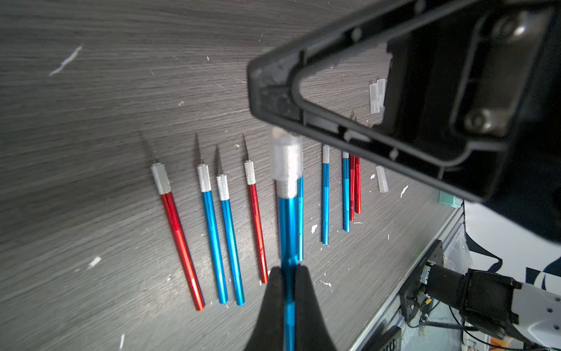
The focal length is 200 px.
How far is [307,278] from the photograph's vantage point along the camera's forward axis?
85 millimetres

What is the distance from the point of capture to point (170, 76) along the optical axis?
14.4 cm

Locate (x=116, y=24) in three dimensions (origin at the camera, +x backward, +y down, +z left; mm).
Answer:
(-125, -86, 109)

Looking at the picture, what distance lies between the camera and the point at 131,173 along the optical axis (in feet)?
0.437

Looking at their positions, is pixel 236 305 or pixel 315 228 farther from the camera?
pixel 315 228

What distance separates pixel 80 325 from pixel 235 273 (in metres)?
0.097

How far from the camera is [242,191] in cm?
18.1

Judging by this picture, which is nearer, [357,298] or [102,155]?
[102,155]

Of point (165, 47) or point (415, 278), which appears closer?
point (165, 47)

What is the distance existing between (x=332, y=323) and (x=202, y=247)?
0.690 feet

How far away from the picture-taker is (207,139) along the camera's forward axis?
0.528 ft

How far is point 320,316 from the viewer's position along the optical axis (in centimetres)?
6.6

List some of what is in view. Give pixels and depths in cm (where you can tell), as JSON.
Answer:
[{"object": "blue carving knife", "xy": [286, 224], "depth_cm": 8.1}, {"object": "translucent protective cap", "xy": [285, 158]}]

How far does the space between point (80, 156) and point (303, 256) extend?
0.676ft

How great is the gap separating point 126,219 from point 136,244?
0.018m

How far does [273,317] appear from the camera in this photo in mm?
65

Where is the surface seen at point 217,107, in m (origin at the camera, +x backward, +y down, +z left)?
(-0.165, -0.048, 0.057)

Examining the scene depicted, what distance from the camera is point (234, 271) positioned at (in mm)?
173
